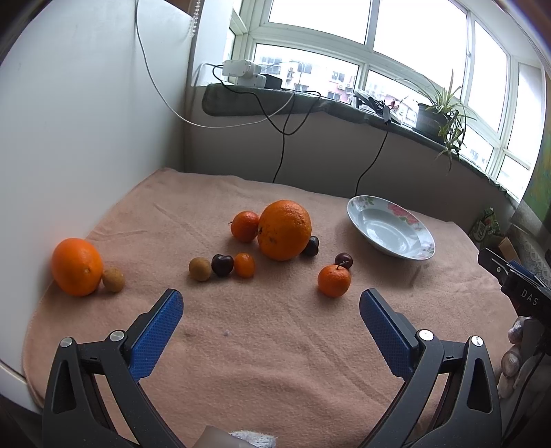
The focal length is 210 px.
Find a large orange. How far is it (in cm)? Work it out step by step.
Position in the image: (284, 224)
Edges: (281, 260), (287, 200)
Size in the image = sqrt((287 - 281)**2 + (260 - 200)**2) = 60 px
Actual size ~ 7.1 cm
Distance from the camera = focal length * actual size / size in the image = 210 * 7.1 / 60 = 24.9 cm
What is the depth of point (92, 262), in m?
0.16
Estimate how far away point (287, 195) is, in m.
0.40
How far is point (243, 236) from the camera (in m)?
0.27
